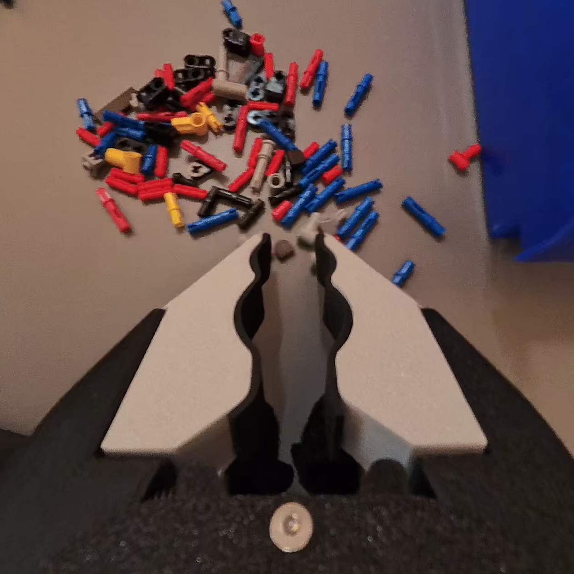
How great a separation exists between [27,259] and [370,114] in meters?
0.18

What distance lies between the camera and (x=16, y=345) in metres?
0.16

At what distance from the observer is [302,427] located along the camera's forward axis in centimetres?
15.4

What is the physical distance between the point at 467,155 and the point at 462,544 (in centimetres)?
17.3

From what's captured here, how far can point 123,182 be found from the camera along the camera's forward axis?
0.557 ft

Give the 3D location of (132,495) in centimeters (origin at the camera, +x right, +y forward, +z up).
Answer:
(-2.4, 5.9, -3.2)

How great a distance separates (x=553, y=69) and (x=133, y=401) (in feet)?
0.53

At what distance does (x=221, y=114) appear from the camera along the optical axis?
0.598 feet

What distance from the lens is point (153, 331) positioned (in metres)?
0.09

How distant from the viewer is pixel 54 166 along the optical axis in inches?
6.90

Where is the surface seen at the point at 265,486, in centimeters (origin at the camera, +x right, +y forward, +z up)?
(-0.8, 14.8, -7.9)

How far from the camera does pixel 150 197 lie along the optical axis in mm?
169

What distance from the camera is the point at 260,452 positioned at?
15.1 centimetres

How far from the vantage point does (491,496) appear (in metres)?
0.06

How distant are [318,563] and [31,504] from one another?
1.74 inches

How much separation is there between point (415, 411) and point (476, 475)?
0.01m

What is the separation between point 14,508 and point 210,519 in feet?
0.10

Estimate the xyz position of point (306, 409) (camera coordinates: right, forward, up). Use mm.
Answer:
(9, 155, -51)
